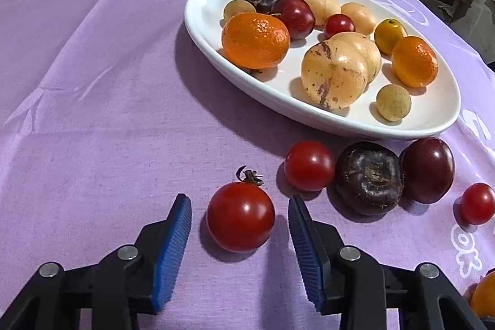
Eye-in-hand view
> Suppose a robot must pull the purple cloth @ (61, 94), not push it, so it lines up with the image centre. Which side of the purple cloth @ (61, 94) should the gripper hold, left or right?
right
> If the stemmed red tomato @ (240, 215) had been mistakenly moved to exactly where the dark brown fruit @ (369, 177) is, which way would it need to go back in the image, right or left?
left
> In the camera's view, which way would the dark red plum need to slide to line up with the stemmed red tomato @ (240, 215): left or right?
left
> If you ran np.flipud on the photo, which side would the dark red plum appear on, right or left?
right
